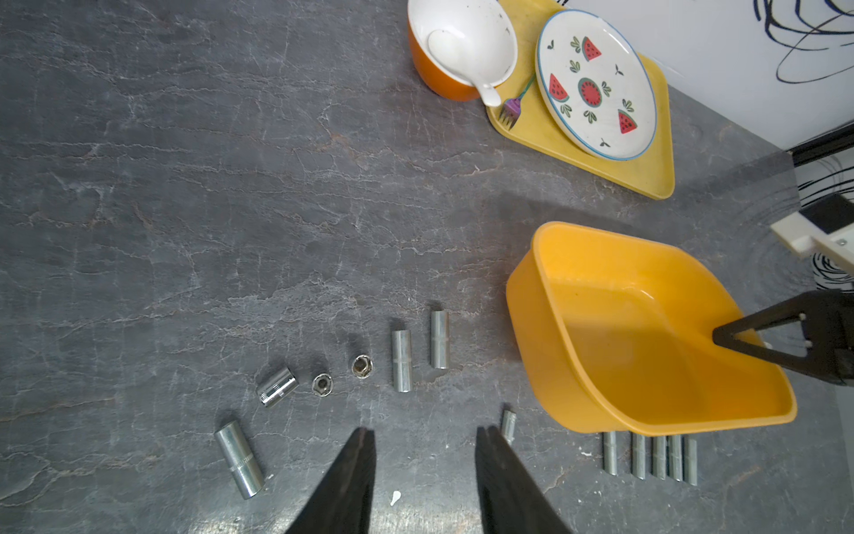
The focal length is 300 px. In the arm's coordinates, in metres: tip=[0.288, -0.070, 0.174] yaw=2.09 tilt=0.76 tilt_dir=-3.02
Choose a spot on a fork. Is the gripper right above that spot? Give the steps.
Fork: at (511, 108)
Spot straight below the gripper: (354, 379)
Error right in the picture ≈ 0.167 m
Error up in the picture ≈ 0.281 m
Picture right, in the arm's axes = (cos(yaw), sin(yaw)) = (cos(2.09), sin(2.09)) = (-0.496, 0.868)
Picture up, in the arm's axes = (-sin(yaw), cos(yaw)) = (-0.868, -0.496)
Move = error right · picture right + error up · picture up = 0.167 · (-0.496, 0.868) + 0.281 · (-0.868, -0.496) = (-0.327, 0.006) m
New position = tip + move = (0.288, -0.070) + (-0.327, 0.006) = (-0.039, -0.064) m
Distance to move = √((-0.327)² + 0.006²) = 0.327 m
Lined up (within 0.02 m)? 0.327 ≥ 0.02, so no
